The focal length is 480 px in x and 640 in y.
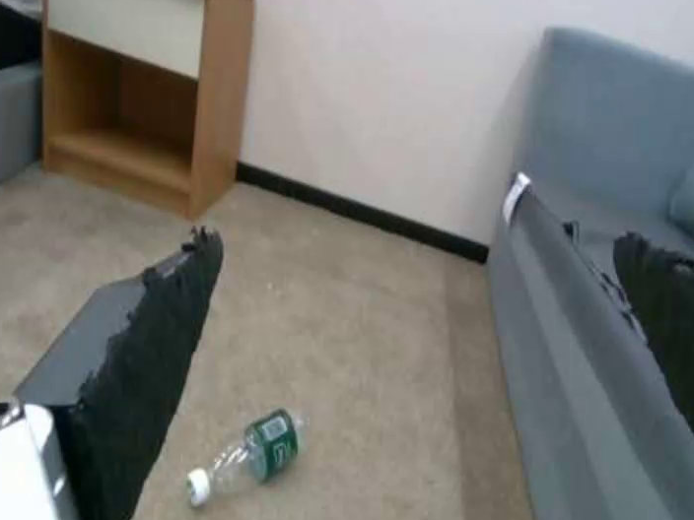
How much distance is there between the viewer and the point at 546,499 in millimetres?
679

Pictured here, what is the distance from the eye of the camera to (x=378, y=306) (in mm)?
1148

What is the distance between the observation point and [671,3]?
1232 mm

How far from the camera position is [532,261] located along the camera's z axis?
921 millimetres

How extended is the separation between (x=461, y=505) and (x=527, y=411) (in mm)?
180

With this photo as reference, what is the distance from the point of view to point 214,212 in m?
1.338

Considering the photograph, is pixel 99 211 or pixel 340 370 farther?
pixel 99 211

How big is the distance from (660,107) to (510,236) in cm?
48.7

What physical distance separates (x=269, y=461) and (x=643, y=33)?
1291mm

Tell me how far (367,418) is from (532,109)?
2.647 ft

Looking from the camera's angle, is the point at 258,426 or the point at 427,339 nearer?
the point at 258,426

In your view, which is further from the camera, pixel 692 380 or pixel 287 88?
pixel 287 88

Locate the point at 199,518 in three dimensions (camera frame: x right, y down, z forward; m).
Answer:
(-0.186, 0.248, 0.629)

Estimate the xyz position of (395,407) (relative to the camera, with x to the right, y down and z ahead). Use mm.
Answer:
(92, 204, 886)

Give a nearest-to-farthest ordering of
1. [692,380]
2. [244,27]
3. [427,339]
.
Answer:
[692,380], [427,339], [244,27]

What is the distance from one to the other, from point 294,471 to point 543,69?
1006 millimetres

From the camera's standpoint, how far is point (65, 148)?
126.6 cm

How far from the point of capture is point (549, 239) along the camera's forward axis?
33.38 inches

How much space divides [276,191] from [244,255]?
0.389 m

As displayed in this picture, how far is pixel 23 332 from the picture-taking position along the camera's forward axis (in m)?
0.818

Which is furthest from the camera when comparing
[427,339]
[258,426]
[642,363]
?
[427,339]

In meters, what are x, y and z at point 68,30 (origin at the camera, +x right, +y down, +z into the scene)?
(-0.655, -0.409, 1.174)

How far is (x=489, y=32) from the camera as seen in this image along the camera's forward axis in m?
1.334
